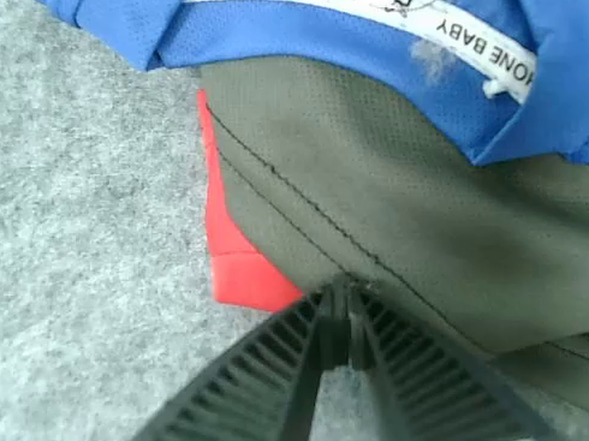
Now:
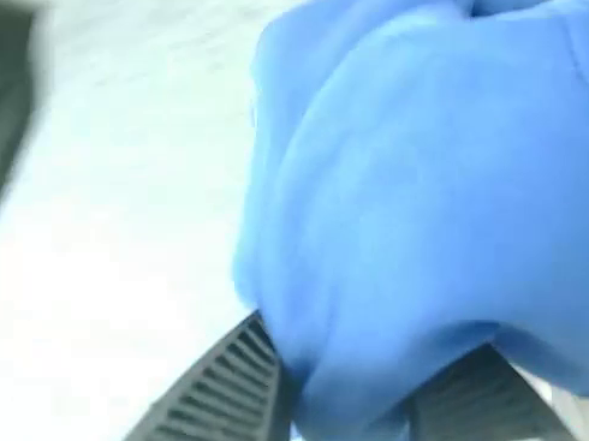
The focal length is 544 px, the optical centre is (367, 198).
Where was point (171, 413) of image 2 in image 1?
on the gripper
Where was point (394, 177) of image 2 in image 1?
out of view
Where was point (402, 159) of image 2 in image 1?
out of view
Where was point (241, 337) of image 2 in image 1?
on the gripper
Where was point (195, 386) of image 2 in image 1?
on the gripper
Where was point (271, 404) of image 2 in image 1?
on the gripper
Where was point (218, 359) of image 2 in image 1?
on the gripper
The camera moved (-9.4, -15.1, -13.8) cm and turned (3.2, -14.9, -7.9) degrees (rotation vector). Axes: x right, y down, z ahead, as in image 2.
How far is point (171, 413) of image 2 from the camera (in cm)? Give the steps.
Same point in image 1: it moves with the camera, so can't triangulate
Depth: about 8.6 cm
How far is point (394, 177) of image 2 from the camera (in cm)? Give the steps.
Same point in image 1: out of view, so can't triangulate
Depth: about 8.9 cm
